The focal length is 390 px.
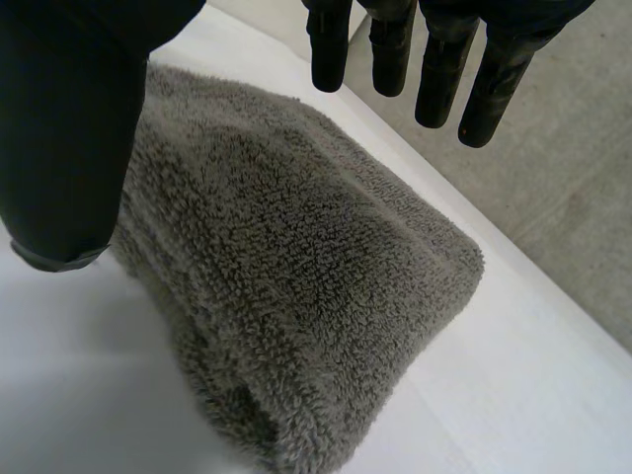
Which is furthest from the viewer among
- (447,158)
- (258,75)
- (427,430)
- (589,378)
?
(447,158)

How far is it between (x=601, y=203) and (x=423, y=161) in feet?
0.97

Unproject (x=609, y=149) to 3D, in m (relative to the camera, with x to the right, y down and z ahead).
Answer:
(0.455, -0.129, 0.590)

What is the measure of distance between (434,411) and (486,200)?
23.03 inches

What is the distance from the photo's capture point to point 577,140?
616 millimetres

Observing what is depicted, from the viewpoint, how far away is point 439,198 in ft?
1.89

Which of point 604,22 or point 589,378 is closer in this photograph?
point 589,378

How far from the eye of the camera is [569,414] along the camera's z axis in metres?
0.29

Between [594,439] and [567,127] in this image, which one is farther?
[567,127]

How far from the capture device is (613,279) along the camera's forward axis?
584 mm

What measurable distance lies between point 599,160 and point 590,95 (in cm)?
10.5

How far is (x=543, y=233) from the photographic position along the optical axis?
646 mm

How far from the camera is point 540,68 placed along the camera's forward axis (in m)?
0.65

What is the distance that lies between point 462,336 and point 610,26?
1.996 feet

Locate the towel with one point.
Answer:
(295,266)

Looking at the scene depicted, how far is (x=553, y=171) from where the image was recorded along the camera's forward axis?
0.64 m

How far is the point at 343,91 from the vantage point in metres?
0.83

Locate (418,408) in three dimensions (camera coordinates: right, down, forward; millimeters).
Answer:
(54, 89, 197)
